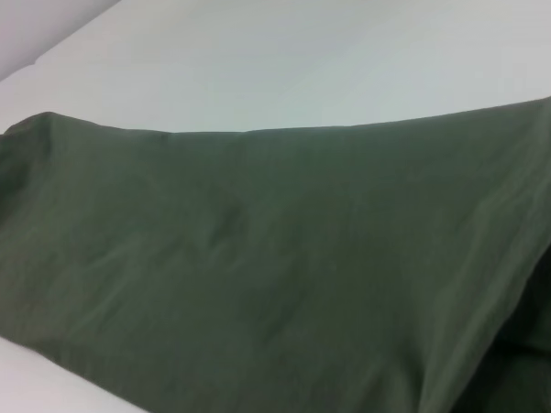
Pick the farther one: pixel (414, 62) or pixel (483, 124). Answer in a sentence. Comparing how far pixel (414, 62) and pixel (483, 124) are from the camera, the farther is pixel (414, 62).
Pick the farther one: pixel (233, 59) or pixel (271, 166). Answer in a sentence. Comparing how far pixel (233, 59) and pixel (271, 166) are from the camera, the farther is pixel (233, 59).
Pick the farther one: pixel (102, 98) or pixel (215, 261). Answer in a sentence. Comparing how far pixel (102, 98) and pixel (215, 261) are from the camera, the farther is pixel (102, 98).
Camera-to-pixel (445, 119) range? Answer in a sentence. In this image, the depth of pixel (445, 119) is roughly 37.9cm.
Determine the distance from pixel (215, 261) to pixel (102, 98). Answer in a sentence. The distance separating pixel (215, 261) and pixel (102, 98) is roughly 39.1cm.
